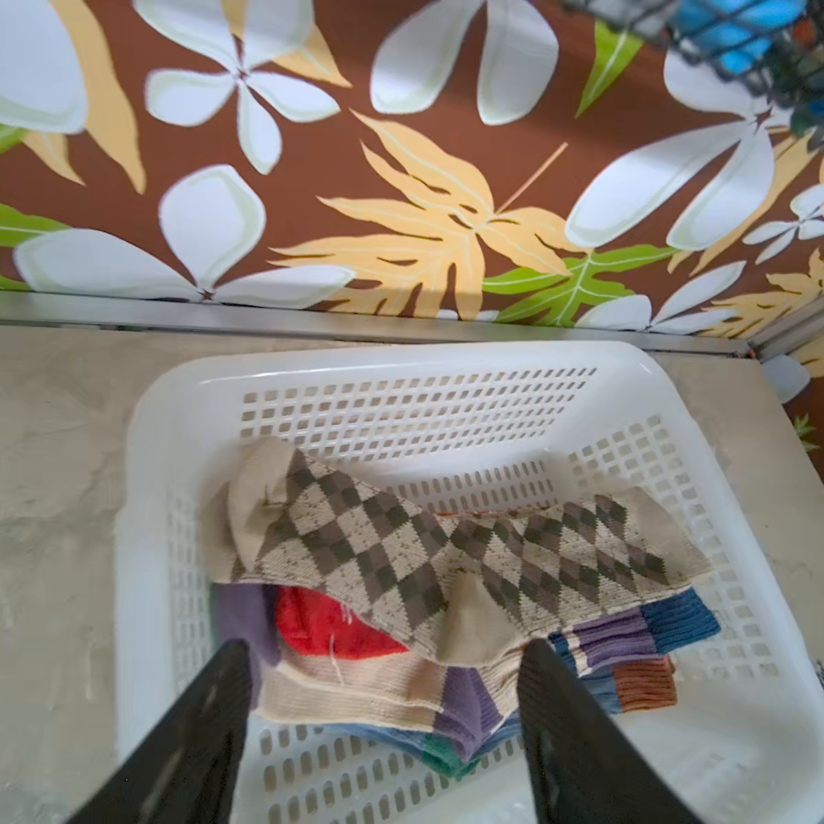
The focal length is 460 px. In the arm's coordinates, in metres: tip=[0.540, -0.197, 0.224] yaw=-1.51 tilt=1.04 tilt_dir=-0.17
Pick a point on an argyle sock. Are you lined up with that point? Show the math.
Argyle sock: at (467, 585)
Spot straight below the gripper: (275, 680)
Offset right in the image: about 0.095 m
Offset up in the image: about 0.042 m
Image right, in the arm's axes = (cos(yaw), sin(yaw)) = (cos(-1.51), sin(-1.51)) = (0.061, -0.998)
Image up, in the arm's axes = (-sin(yaw), cos(yaw)) = (0.998, 0.061)
Move = offset right * image right + offset up * image up = 0.095 * (0.061, -0.998) + 0.042 * (0.998, 0.061) = (0.048, -0.092) m
Goal = tip + move = (0.540, -0.197) + (0.048, -0.092) = (0.588, -0.289) m
Length of the move = sqrt(0.048^2 + (-0.092)^2) = 0.104 m
Lined up (within 0.02 m)? 0.104 >= 0.02, so no
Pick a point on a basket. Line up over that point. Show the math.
Basket: at (476, 424)
Spot straight below the gripper: (275, 680)
Offset right in the image: about 0.132 m
Offset up in the image: about 0.157 m
Image right, in the arm's axes = (cos(yaw), sin(yaw)) = (cos(-1.51), sin(-1.51)) = (0.061, -0.998)
Image up, in the arm's axes = (-sin(yaw), cos(yaw)) = (0.998, 0.061)
Move = offset right * image right + offset up * image up = 0.132 * (0.061, -0.998) + 0.157 * (0.998, 0.061) = (0.165, -0.122) m
Goal = tip + move = (0.540, -0.197) + (0.165, -0.122) = (0.705, -0.319) m
Length of the move = sqrt(0.165^2 + (-0.122)^2) = 0.205 m
Lined up before moving (within 0.02 m)? 0.205 >= 0.02, so no
